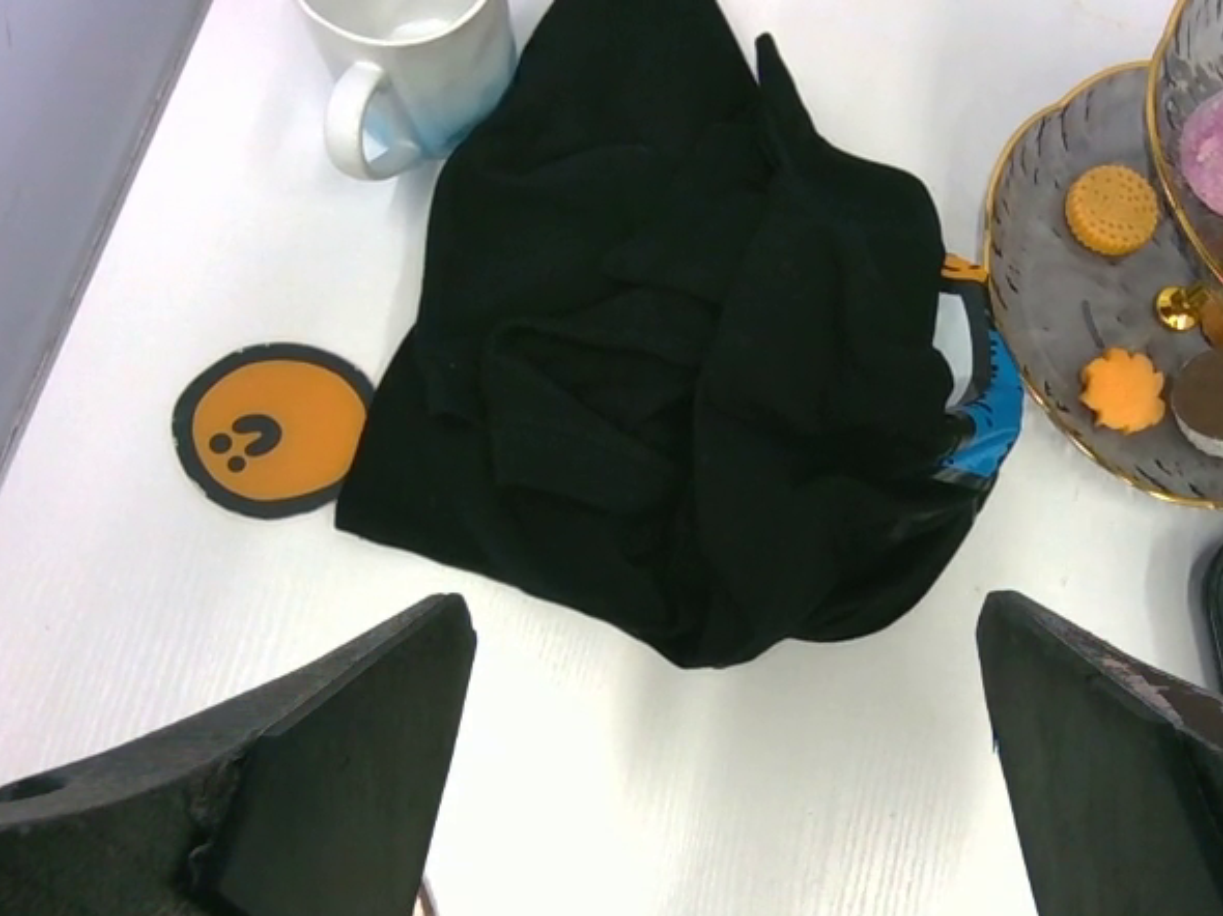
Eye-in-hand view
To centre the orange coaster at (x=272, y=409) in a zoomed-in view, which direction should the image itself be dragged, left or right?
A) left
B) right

B

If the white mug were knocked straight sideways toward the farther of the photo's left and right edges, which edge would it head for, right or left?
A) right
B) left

A

